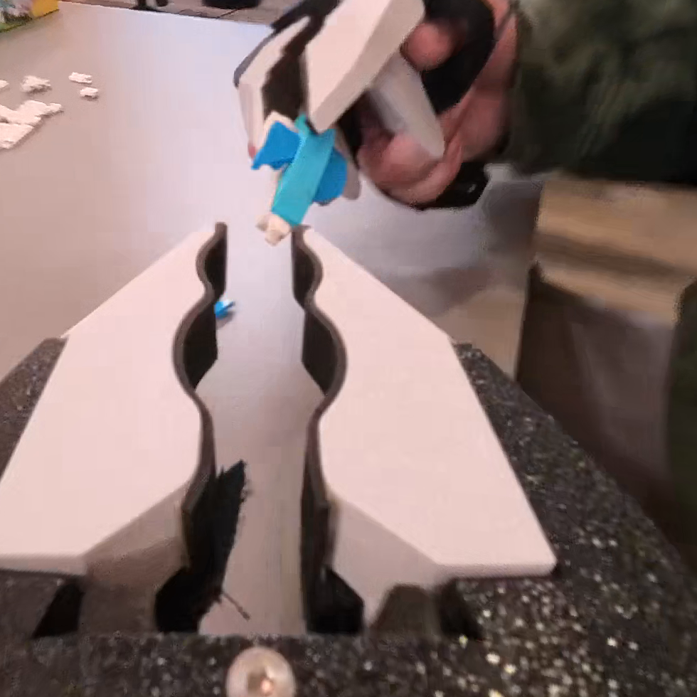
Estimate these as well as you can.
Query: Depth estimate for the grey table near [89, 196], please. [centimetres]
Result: Roughly 31 centimetres
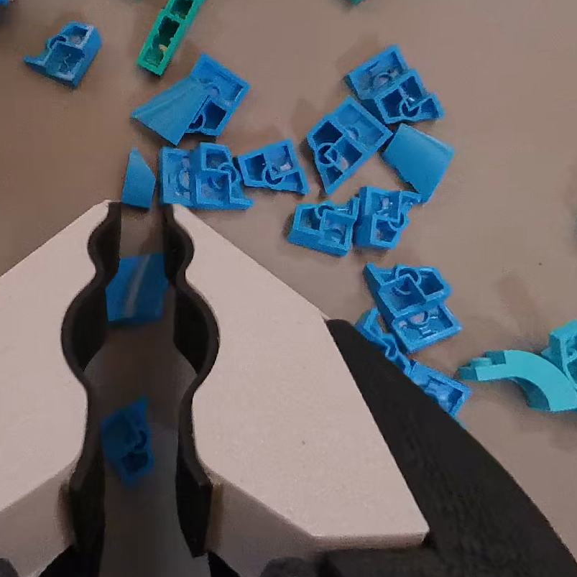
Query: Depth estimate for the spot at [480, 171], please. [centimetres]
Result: Roughly 18 centimetres
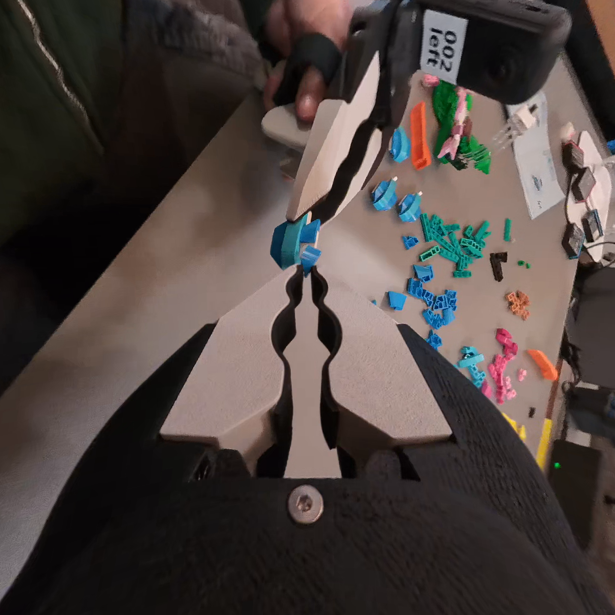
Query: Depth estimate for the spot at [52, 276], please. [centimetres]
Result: Roughly 26 centimetres
